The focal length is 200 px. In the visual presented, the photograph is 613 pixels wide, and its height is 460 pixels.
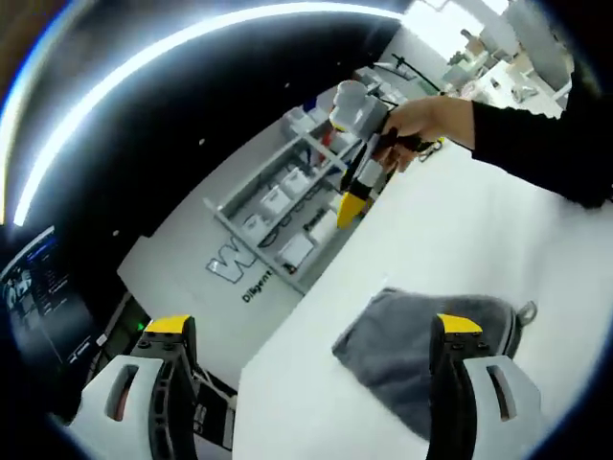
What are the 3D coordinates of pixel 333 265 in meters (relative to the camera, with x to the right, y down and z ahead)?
(0.126, 0.191, 1.060)

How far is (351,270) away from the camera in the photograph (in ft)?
2.59

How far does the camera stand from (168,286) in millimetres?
2192

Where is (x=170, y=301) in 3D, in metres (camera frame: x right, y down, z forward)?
(-1.867, 0.957, 2.130)

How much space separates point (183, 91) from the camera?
154.7 cm

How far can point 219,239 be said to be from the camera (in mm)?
2641

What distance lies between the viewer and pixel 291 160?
3138 millimetres

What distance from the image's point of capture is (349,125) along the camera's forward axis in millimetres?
243

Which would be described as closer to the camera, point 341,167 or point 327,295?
point 327,295

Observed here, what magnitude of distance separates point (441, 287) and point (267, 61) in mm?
3173

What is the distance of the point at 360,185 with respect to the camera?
24.8cm

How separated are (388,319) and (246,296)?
2531 millimetres

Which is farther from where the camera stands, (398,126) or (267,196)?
(267,196)

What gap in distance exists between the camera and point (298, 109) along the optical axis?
107.15 inches

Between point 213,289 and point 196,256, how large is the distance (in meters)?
0.51

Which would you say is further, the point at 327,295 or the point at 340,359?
the point at 327,295

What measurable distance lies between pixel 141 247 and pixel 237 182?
1.79 meters
